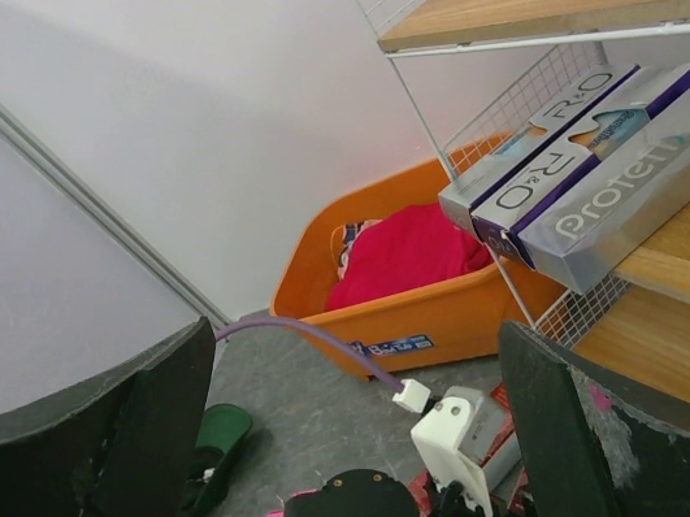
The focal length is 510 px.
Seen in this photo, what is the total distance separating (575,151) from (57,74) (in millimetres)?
787

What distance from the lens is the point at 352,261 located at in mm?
783

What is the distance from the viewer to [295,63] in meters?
0.70

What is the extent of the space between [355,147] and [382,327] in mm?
299

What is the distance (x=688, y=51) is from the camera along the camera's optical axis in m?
0.56

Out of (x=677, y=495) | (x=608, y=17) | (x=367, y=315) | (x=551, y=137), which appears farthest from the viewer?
(x=367, y=315)

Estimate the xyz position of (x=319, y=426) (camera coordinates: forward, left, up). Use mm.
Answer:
(732, 37, -243)

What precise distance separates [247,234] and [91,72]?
358mm

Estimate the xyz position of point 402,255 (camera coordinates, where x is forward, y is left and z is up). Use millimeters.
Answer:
(725, -82, 5)

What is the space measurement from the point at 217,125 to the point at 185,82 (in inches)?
3.01

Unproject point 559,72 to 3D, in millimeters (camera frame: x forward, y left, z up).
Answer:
(599, -257, 224)

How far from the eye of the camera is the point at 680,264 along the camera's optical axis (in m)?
0.28

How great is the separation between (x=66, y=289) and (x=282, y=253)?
1.260ft

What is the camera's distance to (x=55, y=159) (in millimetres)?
922

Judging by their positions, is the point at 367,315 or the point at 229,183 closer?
the point at 367,315

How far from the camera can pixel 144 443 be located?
10.2 centimetres

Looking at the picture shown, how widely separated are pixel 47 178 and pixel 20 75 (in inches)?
7.16

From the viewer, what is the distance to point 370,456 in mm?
640

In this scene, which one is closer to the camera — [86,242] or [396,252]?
[396,252]

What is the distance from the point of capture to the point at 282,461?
724 mm

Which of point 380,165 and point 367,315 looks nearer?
point 367,315

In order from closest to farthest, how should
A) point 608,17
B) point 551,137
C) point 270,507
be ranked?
1. point 608,17
2. point 551,137
3. point 270,507

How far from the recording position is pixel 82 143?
2.914 ft
